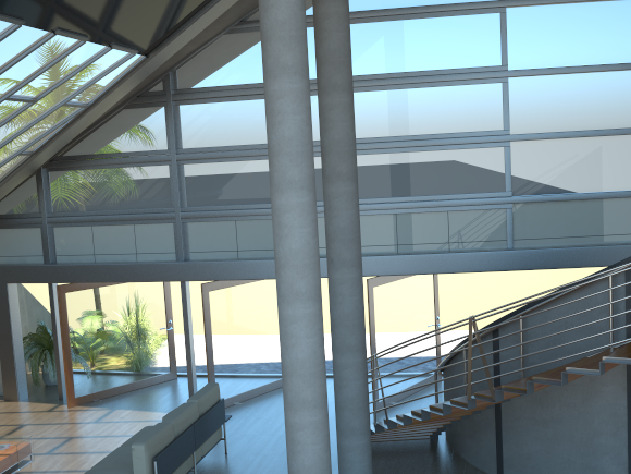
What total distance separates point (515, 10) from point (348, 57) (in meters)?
4.47

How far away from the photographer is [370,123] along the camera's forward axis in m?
14.1

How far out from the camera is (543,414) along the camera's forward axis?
33.1 ft

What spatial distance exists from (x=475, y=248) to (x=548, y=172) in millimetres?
1496

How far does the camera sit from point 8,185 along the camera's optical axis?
15201mm

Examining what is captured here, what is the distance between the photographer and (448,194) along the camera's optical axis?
1402cm

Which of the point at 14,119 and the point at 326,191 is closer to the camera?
the point at 326,191

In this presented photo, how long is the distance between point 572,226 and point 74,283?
7.75 m

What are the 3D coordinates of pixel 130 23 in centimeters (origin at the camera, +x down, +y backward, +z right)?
(-254, -1170, -222)

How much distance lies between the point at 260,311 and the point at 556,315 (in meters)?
6.57

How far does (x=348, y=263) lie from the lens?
1027 centimetres

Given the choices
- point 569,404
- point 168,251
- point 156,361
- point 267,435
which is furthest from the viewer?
point 156,361

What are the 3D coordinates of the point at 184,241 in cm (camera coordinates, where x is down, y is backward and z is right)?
(7, -1494, -202)

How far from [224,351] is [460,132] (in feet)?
15.9

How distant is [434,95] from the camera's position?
1392 cm

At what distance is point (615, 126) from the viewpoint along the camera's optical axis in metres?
13.7

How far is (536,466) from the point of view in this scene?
10230 mm

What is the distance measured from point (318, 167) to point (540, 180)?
10.6 feet

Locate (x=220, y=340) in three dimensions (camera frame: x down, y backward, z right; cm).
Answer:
(158, -1467, -145)

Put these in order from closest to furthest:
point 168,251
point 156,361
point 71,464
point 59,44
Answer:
point 59,44
point 71,464
point 168,251
point 156,361

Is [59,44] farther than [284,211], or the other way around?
[59,44]

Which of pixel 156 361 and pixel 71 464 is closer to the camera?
pixel 71 464

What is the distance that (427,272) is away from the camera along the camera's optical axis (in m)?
13.9
